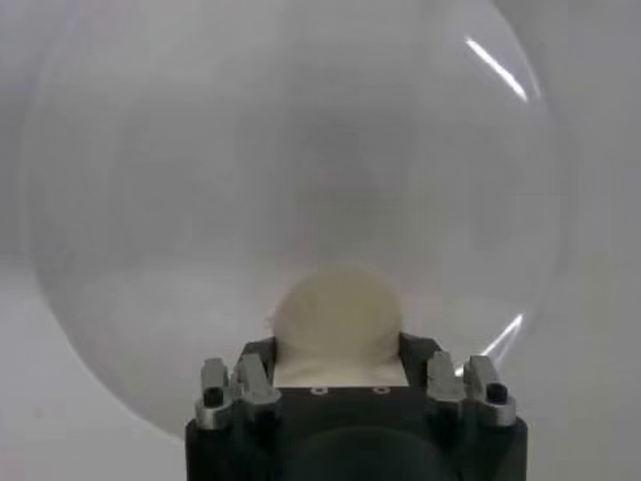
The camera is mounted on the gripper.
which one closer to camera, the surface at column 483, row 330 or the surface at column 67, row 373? surface at column 67, row 373
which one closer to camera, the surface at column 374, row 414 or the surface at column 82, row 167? surface at column 374, row 414
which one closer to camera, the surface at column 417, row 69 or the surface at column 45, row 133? surface at column 45, row 133
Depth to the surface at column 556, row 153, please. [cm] 30.4
